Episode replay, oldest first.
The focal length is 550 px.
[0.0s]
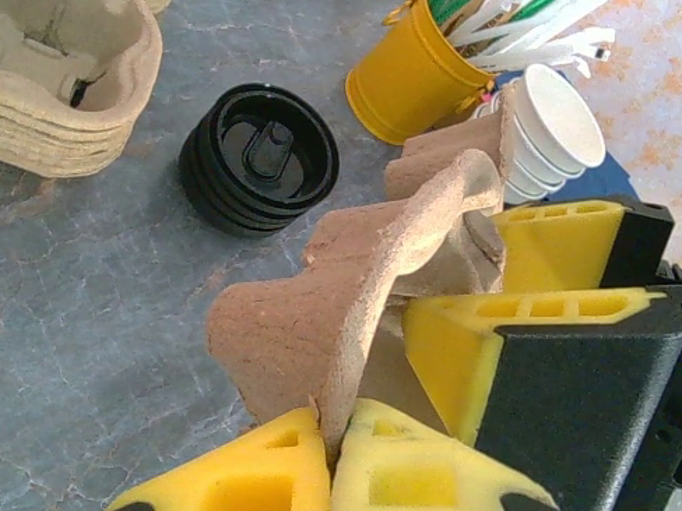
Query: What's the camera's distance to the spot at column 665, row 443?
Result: Approx. 4.9 inches
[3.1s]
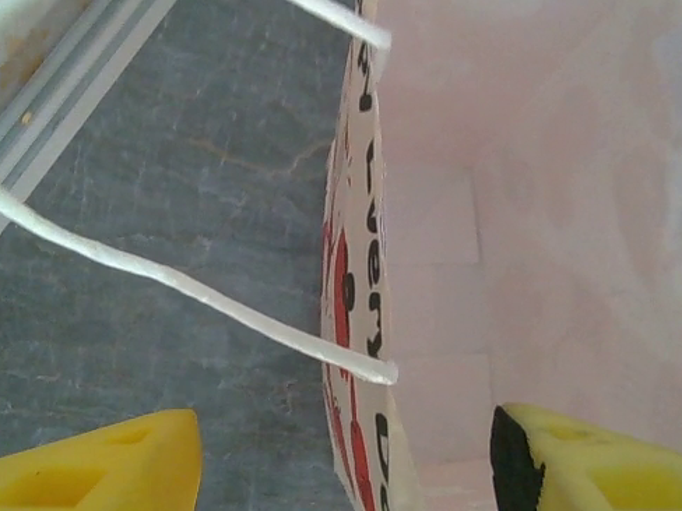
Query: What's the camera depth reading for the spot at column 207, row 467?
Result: Approx. 14.0 inches
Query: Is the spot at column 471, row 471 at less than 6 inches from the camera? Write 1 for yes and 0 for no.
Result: 0
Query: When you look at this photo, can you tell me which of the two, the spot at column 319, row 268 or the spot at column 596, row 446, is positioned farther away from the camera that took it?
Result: The spot at column 319, row 268
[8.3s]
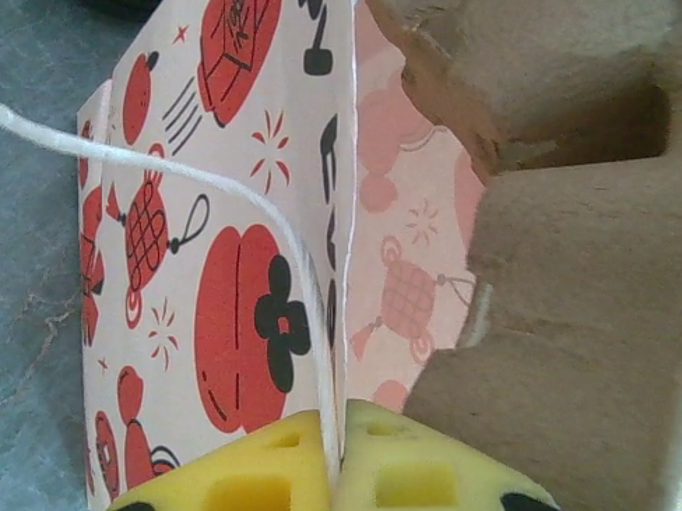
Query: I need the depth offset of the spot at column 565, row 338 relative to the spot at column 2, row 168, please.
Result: Approx. -7.4 inches
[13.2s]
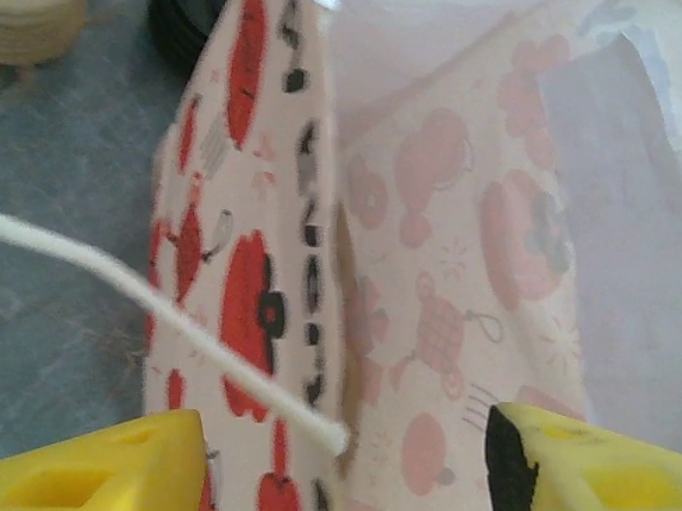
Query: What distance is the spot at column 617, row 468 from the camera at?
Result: Approx. 2.8 inches
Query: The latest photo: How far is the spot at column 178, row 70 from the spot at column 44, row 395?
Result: Approx. 8.3 inches
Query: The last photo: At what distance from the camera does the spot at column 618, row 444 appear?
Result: Approx. 3.0 inches
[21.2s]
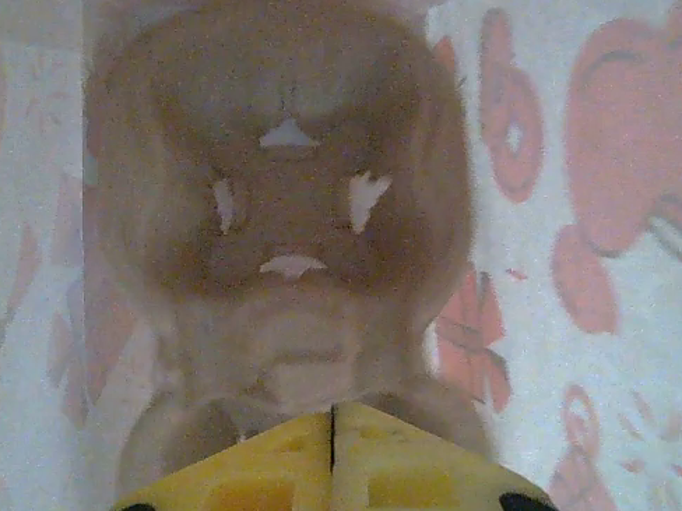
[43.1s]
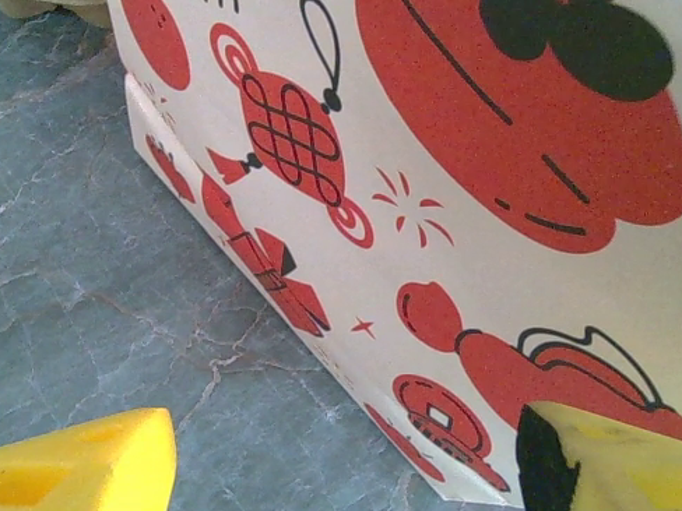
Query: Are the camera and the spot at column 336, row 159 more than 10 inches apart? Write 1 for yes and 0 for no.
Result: 0
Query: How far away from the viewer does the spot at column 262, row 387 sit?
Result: Approx. 9.3 inches
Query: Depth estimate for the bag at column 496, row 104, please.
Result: Approx. 3.4 inches
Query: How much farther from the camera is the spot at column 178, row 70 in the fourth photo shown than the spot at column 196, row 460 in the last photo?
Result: 5.2 inches
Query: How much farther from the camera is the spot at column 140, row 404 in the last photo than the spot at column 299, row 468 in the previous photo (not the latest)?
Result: 6.0 inches
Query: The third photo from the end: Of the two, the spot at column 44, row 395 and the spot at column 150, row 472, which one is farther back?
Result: The spot at column 44, row 395
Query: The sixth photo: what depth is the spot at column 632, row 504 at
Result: Approx. 2.4 inches
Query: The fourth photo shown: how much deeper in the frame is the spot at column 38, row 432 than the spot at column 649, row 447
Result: Approx. 8.5 inches
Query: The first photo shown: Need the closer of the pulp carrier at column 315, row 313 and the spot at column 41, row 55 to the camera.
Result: The pulp carrier at column 315, row 313
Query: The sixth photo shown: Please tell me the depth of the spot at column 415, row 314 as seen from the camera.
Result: Approx. 5.5 inches
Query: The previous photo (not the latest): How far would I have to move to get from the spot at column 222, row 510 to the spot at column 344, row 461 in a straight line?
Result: Approx. 0.6 inches
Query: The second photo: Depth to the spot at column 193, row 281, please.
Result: Approx. 14.7 inches
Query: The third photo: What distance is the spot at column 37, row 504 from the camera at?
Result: Approx. 10.6 inches
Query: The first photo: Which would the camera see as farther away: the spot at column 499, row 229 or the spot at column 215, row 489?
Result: The spot at column 499, row 229
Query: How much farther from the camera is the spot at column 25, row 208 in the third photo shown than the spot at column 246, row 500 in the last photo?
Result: 2.5 inches
